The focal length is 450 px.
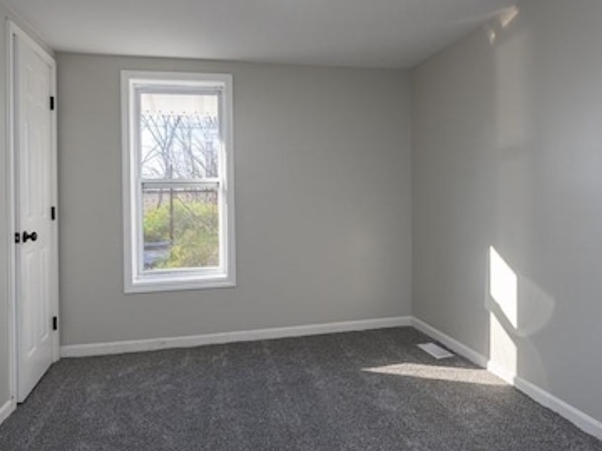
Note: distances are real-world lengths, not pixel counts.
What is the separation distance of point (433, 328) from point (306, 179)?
1652 mm

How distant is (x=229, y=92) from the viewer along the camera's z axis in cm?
368

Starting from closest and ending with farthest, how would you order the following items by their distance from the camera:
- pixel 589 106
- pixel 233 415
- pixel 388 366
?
pixel 589 106
pixel 233 415
pixel 388 366

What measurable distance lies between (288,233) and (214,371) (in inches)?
50.6

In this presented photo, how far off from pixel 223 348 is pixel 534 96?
2.85 meters

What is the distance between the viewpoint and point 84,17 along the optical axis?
273cm

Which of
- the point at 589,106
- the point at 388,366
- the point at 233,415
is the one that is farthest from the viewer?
the point at 388,366

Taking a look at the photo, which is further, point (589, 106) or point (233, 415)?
point (233, 415)

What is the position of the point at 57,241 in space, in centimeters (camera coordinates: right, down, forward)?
(-186, 11, 346)

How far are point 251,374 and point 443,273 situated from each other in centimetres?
170

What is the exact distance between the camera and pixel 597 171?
2.21 meters

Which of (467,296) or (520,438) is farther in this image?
(467,296)

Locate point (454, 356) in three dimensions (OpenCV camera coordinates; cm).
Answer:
(115, 97, 346)

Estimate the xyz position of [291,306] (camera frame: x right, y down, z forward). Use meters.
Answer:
(-0.08, 0.69, 3.97)

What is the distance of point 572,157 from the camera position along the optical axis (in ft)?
7.69

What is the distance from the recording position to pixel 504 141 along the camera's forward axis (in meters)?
2.87

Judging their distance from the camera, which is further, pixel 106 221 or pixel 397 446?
pixel 106 221

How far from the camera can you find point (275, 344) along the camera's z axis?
3.76 metres

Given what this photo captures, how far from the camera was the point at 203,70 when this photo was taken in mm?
3633

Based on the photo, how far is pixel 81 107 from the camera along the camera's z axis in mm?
3450

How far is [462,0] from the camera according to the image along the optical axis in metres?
2.59

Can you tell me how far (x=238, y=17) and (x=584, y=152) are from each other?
2.11 m

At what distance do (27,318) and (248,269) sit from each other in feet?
5.32
